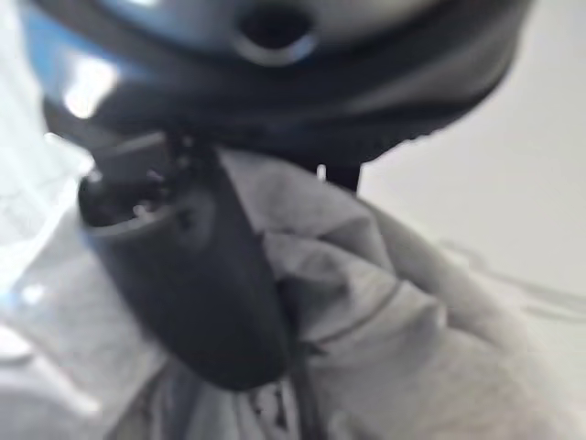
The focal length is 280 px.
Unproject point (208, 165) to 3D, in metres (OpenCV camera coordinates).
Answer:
(-0.017, -0.013, 0.057)

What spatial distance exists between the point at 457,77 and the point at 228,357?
7.7 cm

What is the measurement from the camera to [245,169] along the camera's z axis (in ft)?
0.219

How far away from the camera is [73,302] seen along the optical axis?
5.6 centimetres

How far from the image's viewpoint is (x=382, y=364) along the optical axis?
6.4 centimetres

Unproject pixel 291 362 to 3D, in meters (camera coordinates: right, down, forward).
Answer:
(0.000, 0.033, 0.070)

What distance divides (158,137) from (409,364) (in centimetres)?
7.0

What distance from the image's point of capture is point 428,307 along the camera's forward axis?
0.210 ft

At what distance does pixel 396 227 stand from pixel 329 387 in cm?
4.4

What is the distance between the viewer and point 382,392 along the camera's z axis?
62 millimetres

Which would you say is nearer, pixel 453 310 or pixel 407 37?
pixel 407 37

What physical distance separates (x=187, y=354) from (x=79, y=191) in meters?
0.041

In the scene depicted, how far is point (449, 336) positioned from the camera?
2.42 inches

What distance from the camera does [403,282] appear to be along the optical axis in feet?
0.218

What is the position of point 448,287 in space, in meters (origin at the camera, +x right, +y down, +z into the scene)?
(0.039, 0.015, 0.070)

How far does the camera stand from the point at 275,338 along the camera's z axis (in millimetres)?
66

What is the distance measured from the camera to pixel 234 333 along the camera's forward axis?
63 millimetres

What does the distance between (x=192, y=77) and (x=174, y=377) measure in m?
0.063

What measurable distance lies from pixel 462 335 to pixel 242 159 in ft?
0.213
